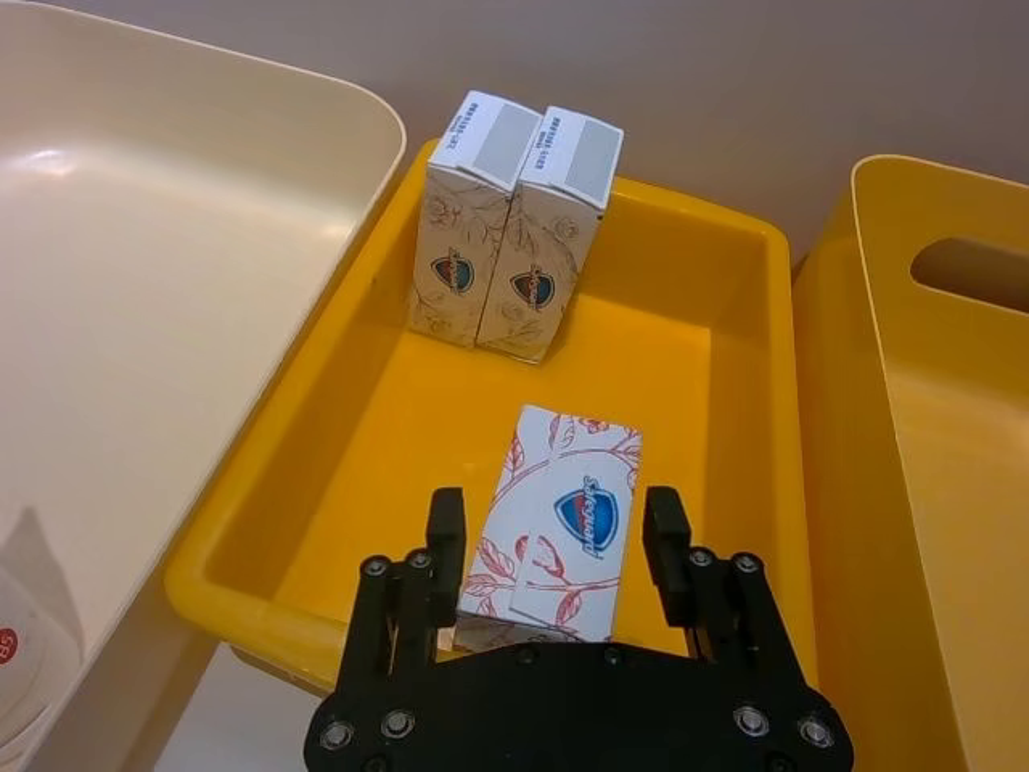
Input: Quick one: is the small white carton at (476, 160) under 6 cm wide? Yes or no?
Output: yes
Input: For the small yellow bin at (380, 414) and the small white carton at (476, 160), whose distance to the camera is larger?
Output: the small yellow bin
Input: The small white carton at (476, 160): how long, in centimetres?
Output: 11 cm
